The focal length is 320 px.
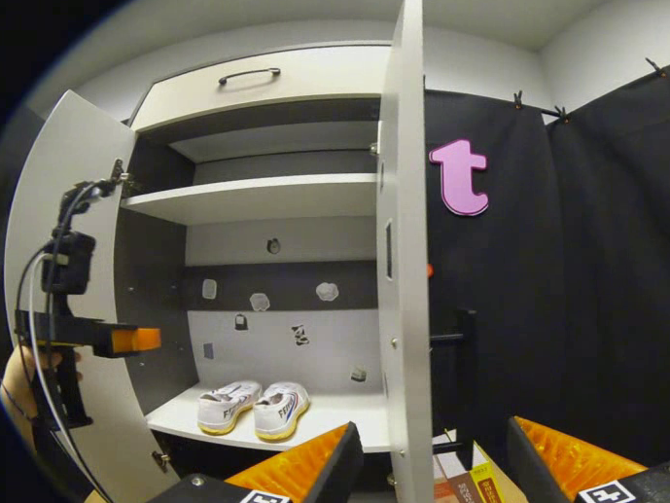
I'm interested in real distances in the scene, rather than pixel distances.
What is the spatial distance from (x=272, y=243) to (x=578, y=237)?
0.93 meters

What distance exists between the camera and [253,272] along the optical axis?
0.73m

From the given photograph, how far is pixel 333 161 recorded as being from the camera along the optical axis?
2.395 feet

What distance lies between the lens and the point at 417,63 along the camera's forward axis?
0.17 m

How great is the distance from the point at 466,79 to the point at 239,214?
1.47 metres

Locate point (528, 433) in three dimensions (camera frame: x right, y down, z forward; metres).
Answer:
(0.085, 0.099, 0.101)

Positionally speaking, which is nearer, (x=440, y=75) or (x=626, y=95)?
(x=626, y=95)

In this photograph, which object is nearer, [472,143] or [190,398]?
[190,398]

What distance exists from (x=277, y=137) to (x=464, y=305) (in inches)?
27.80

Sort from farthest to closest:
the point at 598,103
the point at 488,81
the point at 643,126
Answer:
the point at 488,81 → the point at 598,103 → the point at 643,126

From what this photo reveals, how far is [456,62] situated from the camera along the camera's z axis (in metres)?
1.38

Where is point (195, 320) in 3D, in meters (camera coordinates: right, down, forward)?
(-0.371, 0.184, 0.730)

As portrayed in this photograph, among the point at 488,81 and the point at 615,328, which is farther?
the point at 488,81

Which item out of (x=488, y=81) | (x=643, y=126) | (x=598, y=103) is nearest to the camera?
(x=643, y=126)

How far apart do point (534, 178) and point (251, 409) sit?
1.11 metres

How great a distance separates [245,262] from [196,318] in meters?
0.21

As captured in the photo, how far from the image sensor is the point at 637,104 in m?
0.49

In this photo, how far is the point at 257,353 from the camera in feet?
2.33

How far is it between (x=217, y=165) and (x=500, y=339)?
974 mm

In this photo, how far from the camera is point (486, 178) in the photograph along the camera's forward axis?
0.88 meters

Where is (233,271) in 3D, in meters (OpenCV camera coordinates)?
(-0.252, 0.050, 0.735)

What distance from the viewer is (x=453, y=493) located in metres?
0.34

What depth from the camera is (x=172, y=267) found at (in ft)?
2.26
